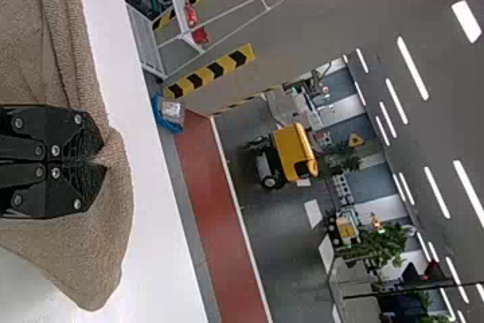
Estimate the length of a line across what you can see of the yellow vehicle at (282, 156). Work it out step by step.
Physical span ≈ 71.9 cm
Endpoints: (274, 132), (292, 182)
Span in pixels = √((292 - 274)² + (182 - 132)²) = 53 px
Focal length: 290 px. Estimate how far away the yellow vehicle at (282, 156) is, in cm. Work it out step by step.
Distance = focal length · physical span / span in pixels = 290 · 71.9 / 53 = 393.4 cm
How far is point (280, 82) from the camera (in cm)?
267.4
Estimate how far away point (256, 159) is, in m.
4.265
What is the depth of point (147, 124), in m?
0.600
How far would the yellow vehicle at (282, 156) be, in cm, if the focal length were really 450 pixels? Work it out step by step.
Distance = focal length · physical span / span in pixels = 450 · 71.9 / 53 = 610.5 cm
